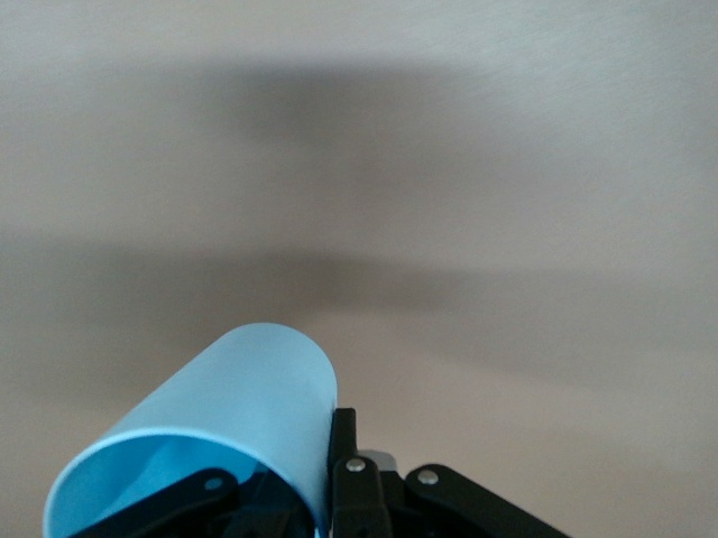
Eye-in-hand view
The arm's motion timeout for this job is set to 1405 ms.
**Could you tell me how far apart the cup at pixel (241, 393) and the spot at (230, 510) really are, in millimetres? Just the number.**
29

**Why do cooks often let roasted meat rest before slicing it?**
Resting helps the meat keep more of its juices when it is cut.

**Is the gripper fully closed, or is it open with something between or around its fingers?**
Open, around a cup's wall

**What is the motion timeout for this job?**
The motion timeout is 1405 ms.

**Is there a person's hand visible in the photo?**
No, none is visible

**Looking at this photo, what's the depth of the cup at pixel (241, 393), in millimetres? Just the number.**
123

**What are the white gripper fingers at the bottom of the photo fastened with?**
The fingers are black; they have silver screws

